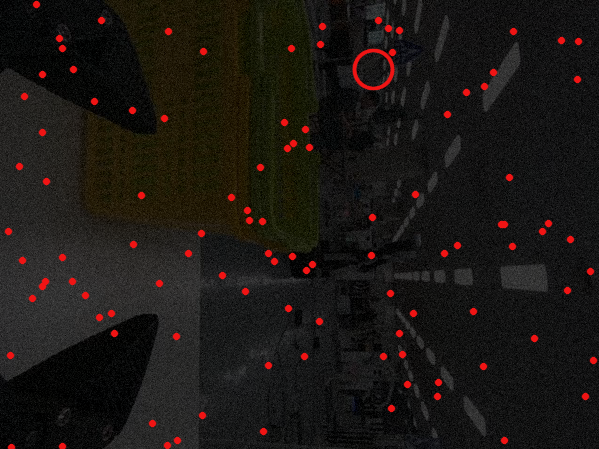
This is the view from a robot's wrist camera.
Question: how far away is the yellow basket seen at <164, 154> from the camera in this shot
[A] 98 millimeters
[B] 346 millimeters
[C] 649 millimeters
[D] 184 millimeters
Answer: [B]

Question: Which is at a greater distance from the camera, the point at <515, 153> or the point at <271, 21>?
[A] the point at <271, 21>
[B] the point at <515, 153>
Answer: [B]

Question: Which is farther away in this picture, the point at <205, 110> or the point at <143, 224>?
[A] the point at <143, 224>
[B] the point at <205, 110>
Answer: [A]

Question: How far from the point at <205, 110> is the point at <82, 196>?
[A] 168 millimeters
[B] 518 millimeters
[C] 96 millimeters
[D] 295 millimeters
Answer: [A]

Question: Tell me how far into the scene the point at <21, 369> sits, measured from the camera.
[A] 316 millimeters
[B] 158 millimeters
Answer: [A]

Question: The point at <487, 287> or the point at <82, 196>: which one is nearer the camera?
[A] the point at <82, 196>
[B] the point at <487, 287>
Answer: [A]

